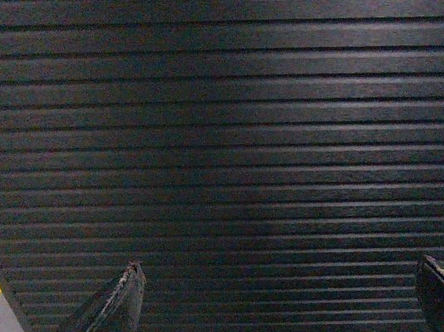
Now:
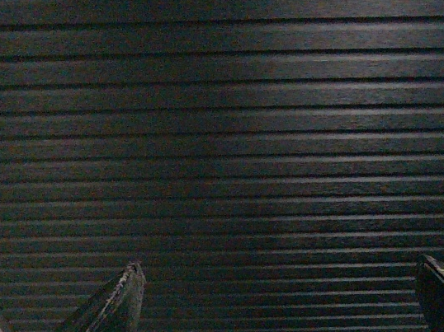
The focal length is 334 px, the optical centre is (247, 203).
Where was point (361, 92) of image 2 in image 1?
[350, 86]
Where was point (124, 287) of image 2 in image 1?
on the gripper
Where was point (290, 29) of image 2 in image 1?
[283, 27]
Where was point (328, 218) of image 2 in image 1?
[322, 206]
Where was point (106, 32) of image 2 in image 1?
[113, 31]
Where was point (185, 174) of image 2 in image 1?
[186, 164]
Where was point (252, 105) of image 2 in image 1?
[249, 98]
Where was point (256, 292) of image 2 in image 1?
[254, 277]
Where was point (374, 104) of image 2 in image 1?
[362, 97]
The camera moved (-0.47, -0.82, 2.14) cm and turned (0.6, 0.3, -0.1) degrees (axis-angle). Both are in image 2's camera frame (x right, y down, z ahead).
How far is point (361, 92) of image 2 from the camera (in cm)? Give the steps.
Match in image 1: (350, 86)
Lens distortion: small
With the camera's turn undone = (350, 86) rotated by (-0.6, -0.3, 0.1) degrees = (348, 90)
Shift in x = 348 − 361 = -13 px
Pixels from centre = 348 − 247 = 101 px
Depth = (focal length × move right − pixels from centre × move ahead) / shift = (334 × (-0.47) − 101 × 2.14) / (-13) = (-156.98 − 216.14) / (-13) = -373.12 / (-13) = 28.7 cm
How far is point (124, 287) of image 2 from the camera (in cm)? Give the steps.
Match in image 1: it moves with the camera, so can't triangulate
Depth by eye ≈ 8.6 cm
